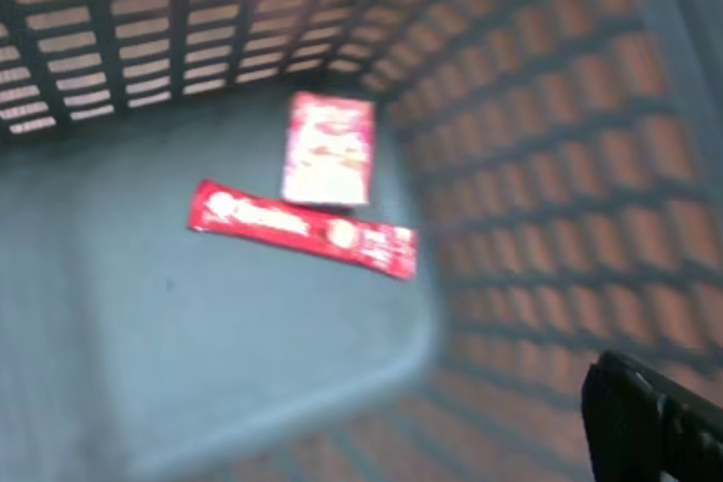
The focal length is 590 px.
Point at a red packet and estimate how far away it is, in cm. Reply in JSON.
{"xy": [374, 245], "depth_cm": 40.4}
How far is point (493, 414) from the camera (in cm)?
32.0
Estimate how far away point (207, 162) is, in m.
0.40
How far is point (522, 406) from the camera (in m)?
0.31
